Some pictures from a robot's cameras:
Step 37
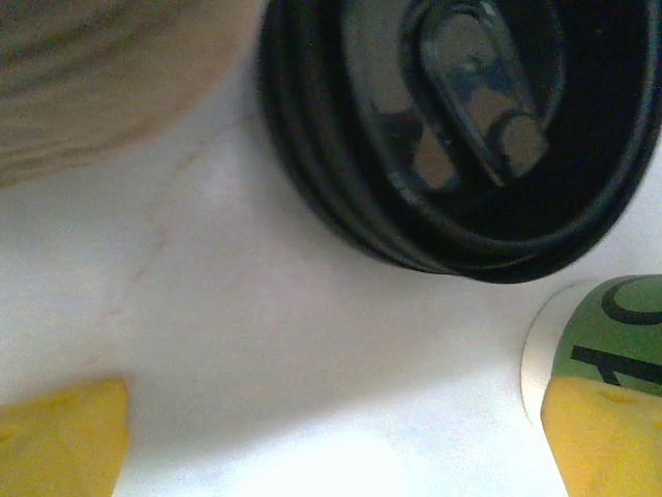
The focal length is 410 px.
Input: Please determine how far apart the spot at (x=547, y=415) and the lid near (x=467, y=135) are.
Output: 6.7 cm.
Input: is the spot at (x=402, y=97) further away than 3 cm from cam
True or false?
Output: True.
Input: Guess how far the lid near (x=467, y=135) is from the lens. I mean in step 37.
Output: 8.7 cm.
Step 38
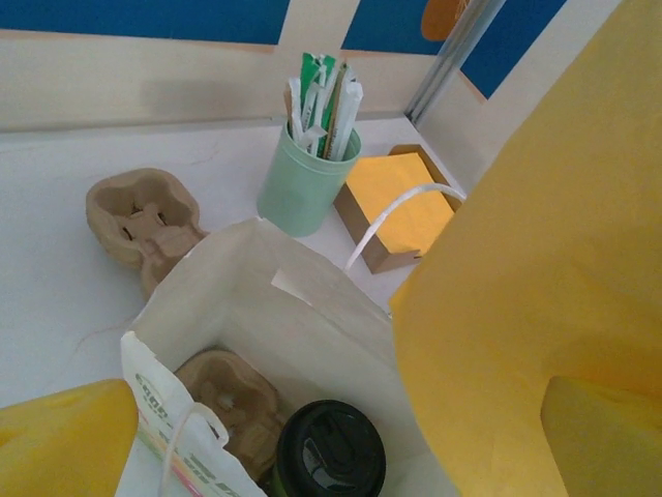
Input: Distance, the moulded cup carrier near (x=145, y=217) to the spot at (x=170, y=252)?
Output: 8.8 cm.
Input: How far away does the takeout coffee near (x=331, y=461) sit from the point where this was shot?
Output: 30.5 cm.
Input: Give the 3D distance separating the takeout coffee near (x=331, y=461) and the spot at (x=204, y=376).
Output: 17.1 cm.
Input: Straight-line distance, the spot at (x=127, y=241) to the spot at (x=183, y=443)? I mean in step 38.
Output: 27.1 cm.
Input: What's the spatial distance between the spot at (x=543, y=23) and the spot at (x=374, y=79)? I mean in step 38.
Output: 31.2 cm.
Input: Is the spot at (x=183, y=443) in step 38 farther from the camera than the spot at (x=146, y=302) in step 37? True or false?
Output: True.
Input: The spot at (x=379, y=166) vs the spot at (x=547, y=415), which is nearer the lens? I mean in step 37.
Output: The spot at (x=379, y=166).
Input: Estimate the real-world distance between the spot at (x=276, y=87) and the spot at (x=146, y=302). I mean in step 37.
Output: 5.7 cm.
